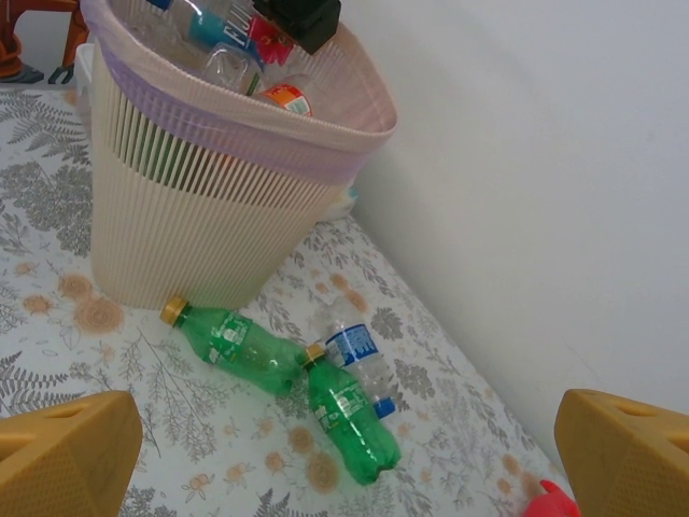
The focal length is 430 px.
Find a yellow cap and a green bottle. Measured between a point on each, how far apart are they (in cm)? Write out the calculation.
Yellow cap: pixel (176, 306), depth ≈ 44.4 cm
Green bottle: pixel (228, 339), depth ≈ 43.7 cm
Offset across the image ≈ 6.7 cm
Depth offset = 44.4 - 43.7 = 0.7 cm
Straight-line distance = √(offset across the image² + depth offset²) = √(6.7² + 0.7²) = 6.7 cm
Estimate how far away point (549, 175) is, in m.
0.594
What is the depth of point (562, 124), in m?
0.568
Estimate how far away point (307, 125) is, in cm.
31.1
